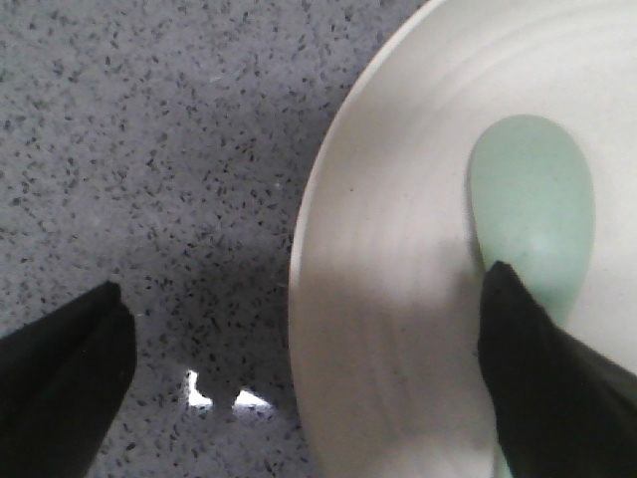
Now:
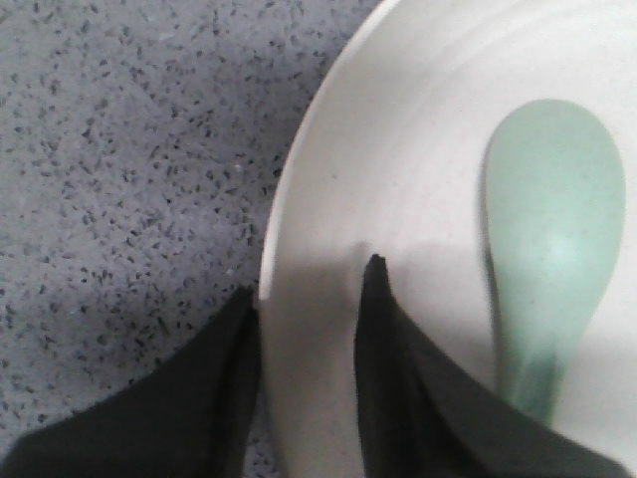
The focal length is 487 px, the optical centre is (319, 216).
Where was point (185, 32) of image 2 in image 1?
[231, 74]
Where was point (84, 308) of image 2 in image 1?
[148, 311]
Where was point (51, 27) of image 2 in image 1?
[120, 76]
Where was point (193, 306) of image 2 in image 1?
[241, 307]
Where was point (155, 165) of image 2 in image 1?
[208, 187]
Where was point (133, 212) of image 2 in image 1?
[190, 227]
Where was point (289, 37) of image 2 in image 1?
[318, 74]
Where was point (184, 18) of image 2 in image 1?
[230, 63]
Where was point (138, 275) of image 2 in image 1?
[194, 281]
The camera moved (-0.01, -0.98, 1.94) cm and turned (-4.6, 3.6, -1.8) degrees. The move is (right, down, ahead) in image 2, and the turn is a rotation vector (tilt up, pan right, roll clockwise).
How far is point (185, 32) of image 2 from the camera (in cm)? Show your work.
Same point in image 1: (231, 74)
Lens distortion: small
With the camera's turn undone = (231, 74) rotated by (4.6, -3.6, 1.8) degrees = (201, 25)
Parallax in x = 201 - 185 = 16 px
Pixels from centre = 201 - 319 = -118 px
Depth = (focal length * move right - pixels from centre * move ahead) / parallax = (487 * (-0.01) - (-118) * 1.94) / 16 = (-4.87 - (-228.92)) / 16 = 224.05 / 16 = 14.0 cm
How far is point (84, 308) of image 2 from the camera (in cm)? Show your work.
Same point in image 1: (148, 311)
Lens distortion: small
With the camera's turn undone = (148, 311) rotated by (4.6, -3.6, 1.8) degrees = (113, 267)
Parallax in y = 267 - 308 = -41 px
Pixels from centre = 267 - 216 = 51 px
Depth = (focal length * move down - pixels from centre * move ahead) / parallax = (487 * (-0.98) - 51 * 1.94) / (-41) = (-477.26 - 98.94) / (-41) = -576.2 / (-41) = 14.1 cm
